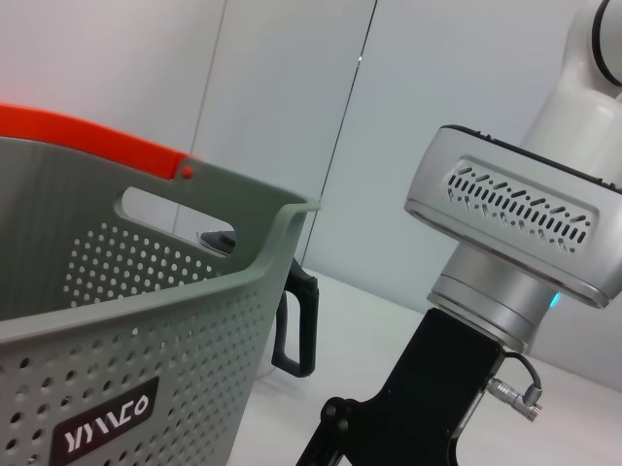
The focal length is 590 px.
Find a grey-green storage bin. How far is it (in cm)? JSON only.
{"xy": [134, 330], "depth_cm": 23.7}
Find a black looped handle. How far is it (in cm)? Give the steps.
Pixel: (301, 283)
Endpoints: (291, 375), (303, 270)
Apparent size = √((303 − 291)² + (375 − 270)²) = 106 px
True size ≈ 9.7 cm
Depth = focal length × true size / apparent size = 590 × 9.7 / 106 = 54.0 cm
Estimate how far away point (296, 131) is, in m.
0.843
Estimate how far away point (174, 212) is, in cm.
65.8
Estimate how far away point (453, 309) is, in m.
0.300
